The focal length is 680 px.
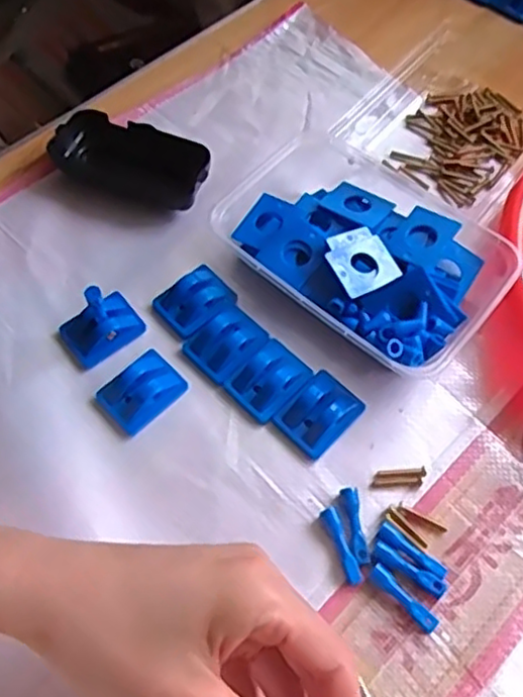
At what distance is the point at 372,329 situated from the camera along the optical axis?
1.303 feet

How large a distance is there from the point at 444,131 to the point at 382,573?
32.0 centimetres

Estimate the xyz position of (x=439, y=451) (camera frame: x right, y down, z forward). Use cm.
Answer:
(9.8, 5.5, 39.5)

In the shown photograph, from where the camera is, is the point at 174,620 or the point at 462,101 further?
the point at 462,101

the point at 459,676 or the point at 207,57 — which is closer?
the point at 459,676

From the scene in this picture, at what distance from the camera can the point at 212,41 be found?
0.551m

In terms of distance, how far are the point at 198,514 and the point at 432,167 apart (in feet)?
0.959

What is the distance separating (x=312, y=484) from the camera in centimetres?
38.2

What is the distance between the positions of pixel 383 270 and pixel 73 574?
0.247 metres

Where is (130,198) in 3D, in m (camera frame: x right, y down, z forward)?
(-0.092, -0.105, 0.465)

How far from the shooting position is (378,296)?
40.3 cm

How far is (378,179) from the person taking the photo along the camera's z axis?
482 millimetres

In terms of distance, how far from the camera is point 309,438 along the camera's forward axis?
0.387m

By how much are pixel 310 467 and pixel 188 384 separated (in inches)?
3.30

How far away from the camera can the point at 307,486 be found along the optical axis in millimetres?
381

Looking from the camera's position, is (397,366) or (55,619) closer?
(55,619)

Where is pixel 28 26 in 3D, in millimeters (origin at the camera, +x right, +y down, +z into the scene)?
(-418, -578, 1155)

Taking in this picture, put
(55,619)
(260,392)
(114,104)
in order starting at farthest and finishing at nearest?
(114,104), (260,392), (55,619)

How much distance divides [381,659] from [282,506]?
0.083 m

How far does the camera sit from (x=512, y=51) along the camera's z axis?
562 mm

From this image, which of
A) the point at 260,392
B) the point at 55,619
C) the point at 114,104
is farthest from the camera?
the point at 114,104

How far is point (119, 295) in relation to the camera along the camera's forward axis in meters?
0.428

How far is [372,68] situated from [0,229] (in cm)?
32.0
